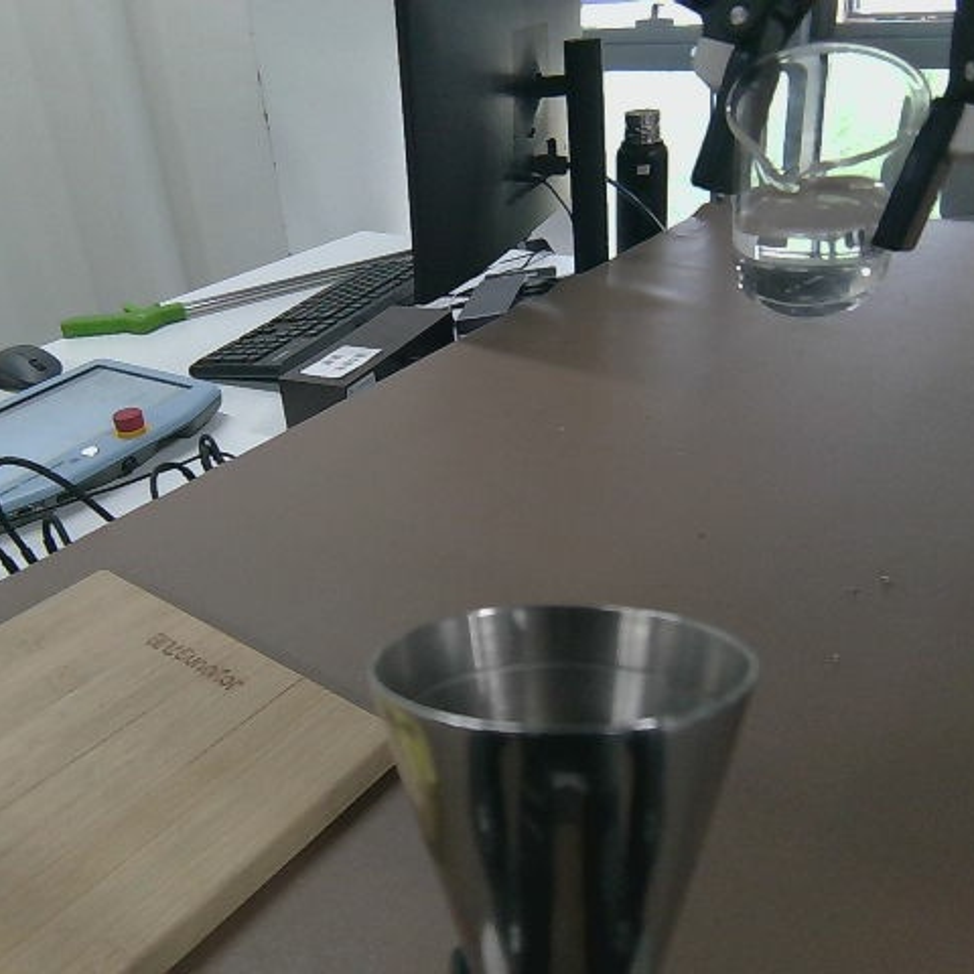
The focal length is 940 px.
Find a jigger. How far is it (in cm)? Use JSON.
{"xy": [561, 735], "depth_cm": 10.1}
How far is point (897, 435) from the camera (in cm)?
65.8
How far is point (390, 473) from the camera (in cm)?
66.4
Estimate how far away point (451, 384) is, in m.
0.795
